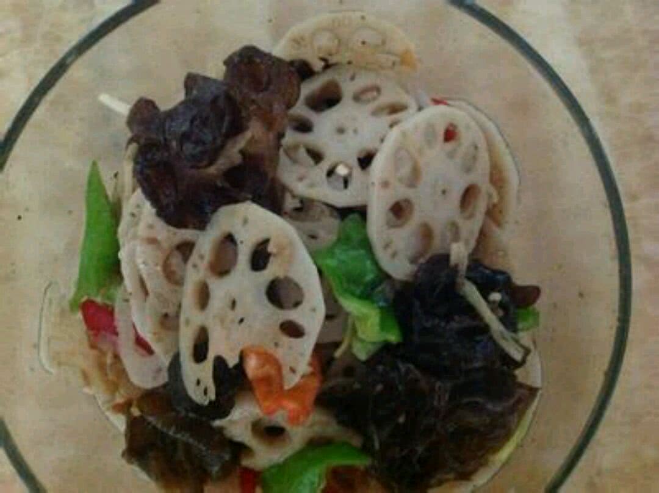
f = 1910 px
From the image, the width of the sliced lotus root with holes seen at (248, 297) is estimated at 4.4 cm.
The physical width of the red chili pepper slice seen at (274, 387) comes out to 2.3 cm.
The green leafy vegetable piece seen at (97, 246) is roughly 1.2 cm across.
The real width of the dark braised mushroom seen at (208, 133) is roughly 5.3 cm.
Physically, the green leafy vegetable piece seen at (97, 246) is about 4.5 cm in length.
The sliced lotus root with holes seen at (248, 297) appears at a camera distance of 59.0 cm.
